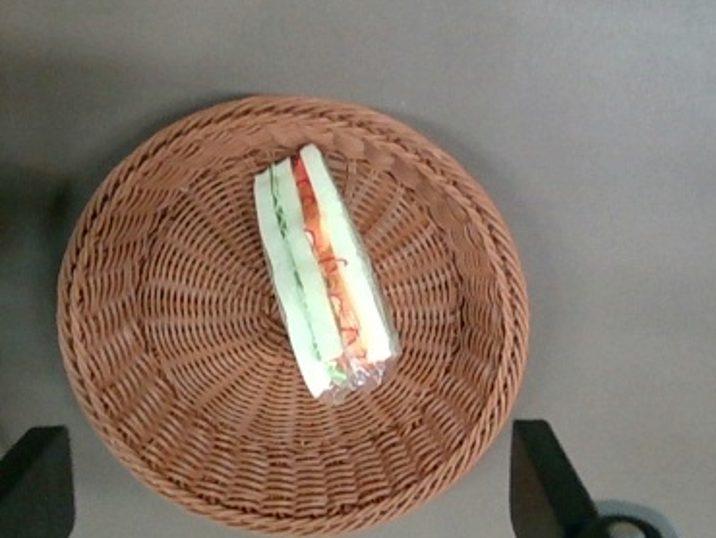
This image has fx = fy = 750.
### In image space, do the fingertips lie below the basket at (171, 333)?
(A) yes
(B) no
(A) yes

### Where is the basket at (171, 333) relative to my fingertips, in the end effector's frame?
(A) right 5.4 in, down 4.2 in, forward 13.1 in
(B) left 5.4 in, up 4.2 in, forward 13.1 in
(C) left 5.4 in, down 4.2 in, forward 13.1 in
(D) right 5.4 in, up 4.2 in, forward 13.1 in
(C) left 5.4 in, down 4.2 in, forward 13.1 in

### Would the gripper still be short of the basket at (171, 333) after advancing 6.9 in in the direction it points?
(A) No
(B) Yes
(B) Yes

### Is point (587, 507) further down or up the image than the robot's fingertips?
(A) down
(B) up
(A) down

